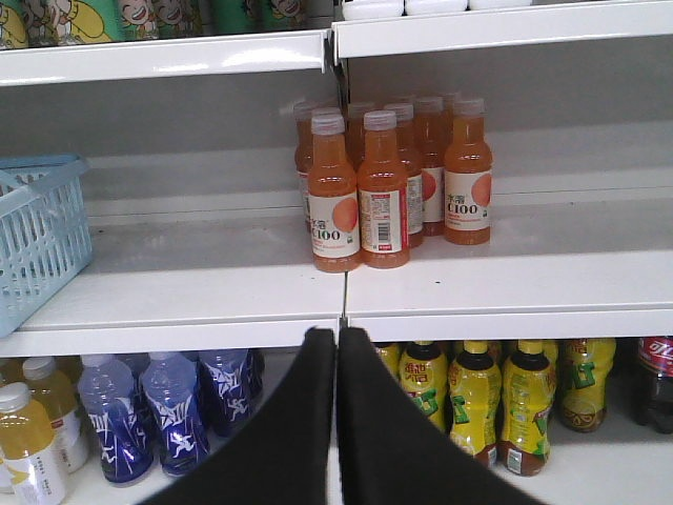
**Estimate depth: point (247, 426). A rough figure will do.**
0.08 metres

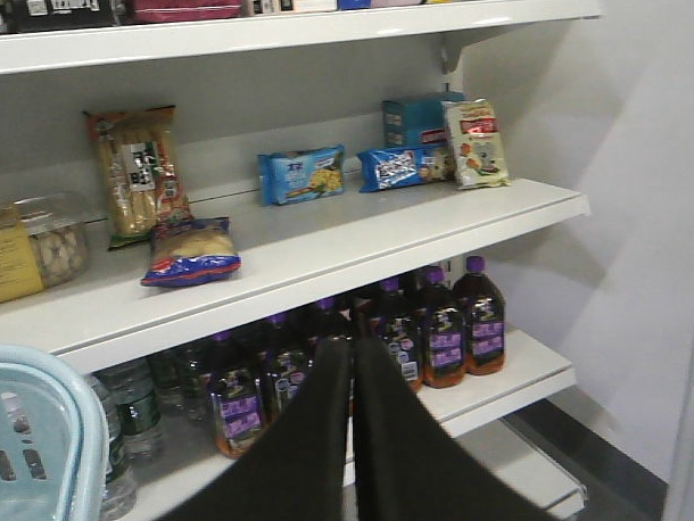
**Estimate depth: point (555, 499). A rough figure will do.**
1.05 metres

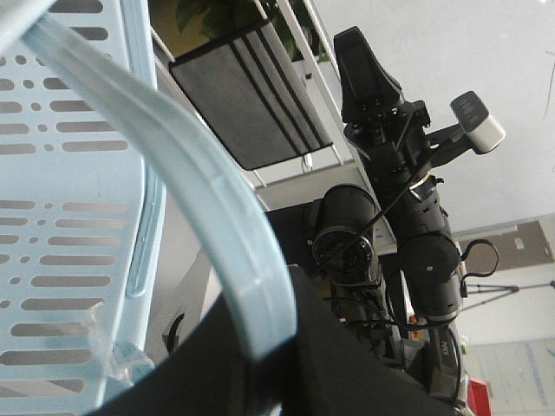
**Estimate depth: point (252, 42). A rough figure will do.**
1.02 metres

